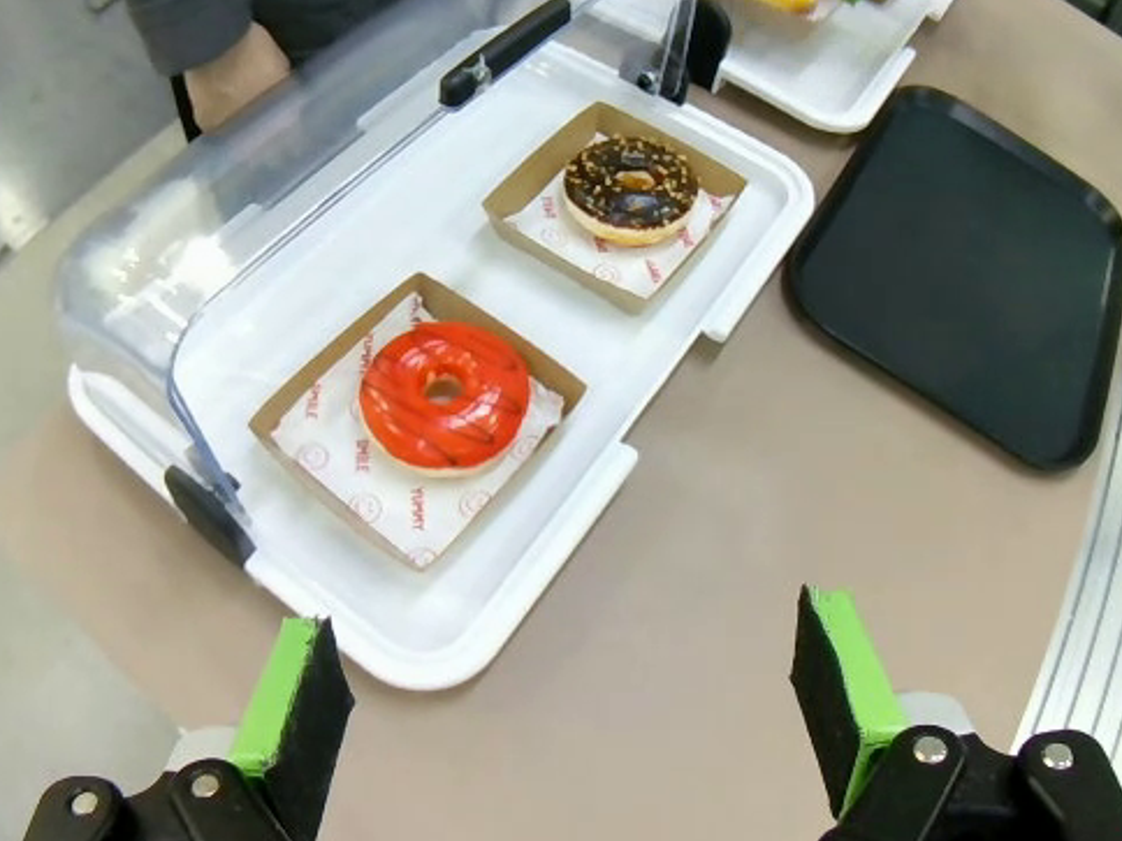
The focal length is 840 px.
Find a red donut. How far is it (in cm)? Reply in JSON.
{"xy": [446, 392], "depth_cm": 46.6}
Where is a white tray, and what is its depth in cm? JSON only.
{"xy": [432, 626], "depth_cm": 41.8}
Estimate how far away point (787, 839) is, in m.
0.377
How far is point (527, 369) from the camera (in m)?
0.483
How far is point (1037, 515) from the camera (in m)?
0.483
